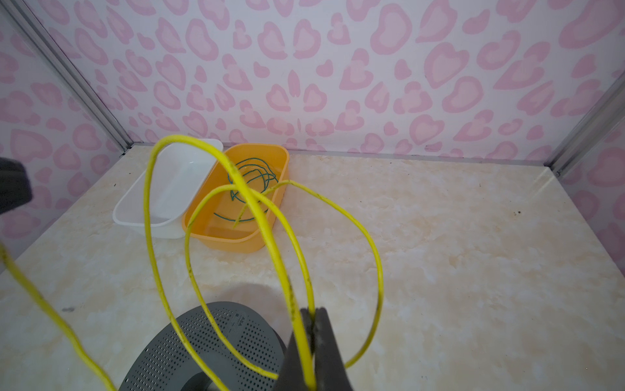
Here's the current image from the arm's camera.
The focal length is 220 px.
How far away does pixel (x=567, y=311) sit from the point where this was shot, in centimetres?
The camera is 31.5 cm from pixel (x=567, y=311).
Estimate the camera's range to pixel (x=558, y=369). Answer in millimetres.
That's 277 mm.
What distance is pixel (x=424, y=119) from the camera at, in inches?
19.6 in, roughly.
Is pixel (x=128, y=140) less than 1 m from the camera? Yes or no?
Yes
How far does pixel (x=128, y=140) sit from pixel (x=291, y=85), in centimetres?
I get 60.1 cm.
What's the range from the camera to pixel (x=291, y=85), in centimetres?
It's about 50.0 cm away.
